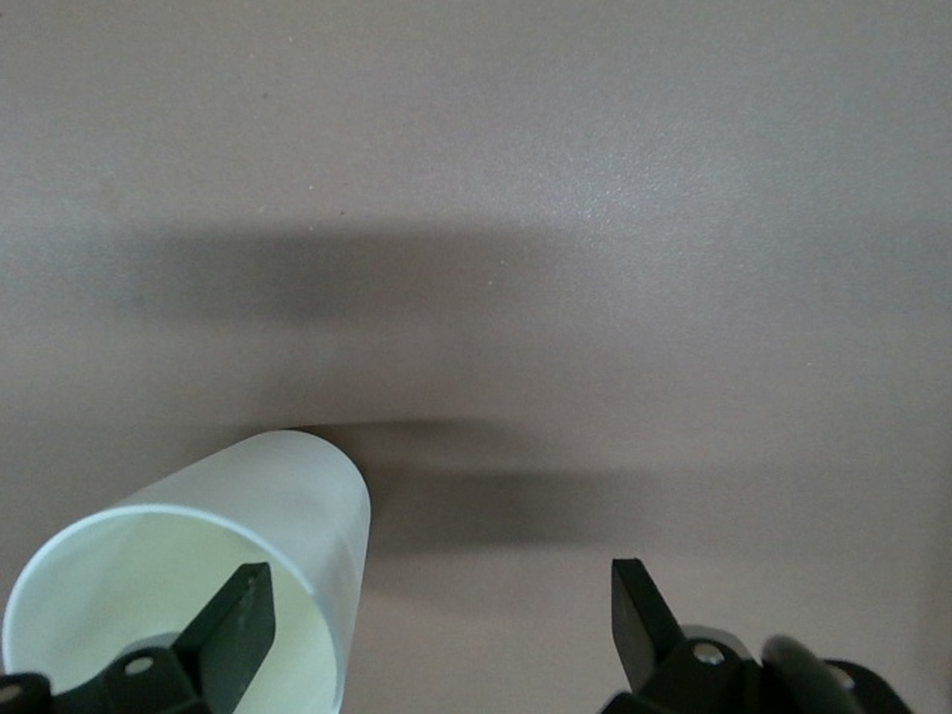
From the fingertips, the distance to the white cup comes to 8.9 cm.
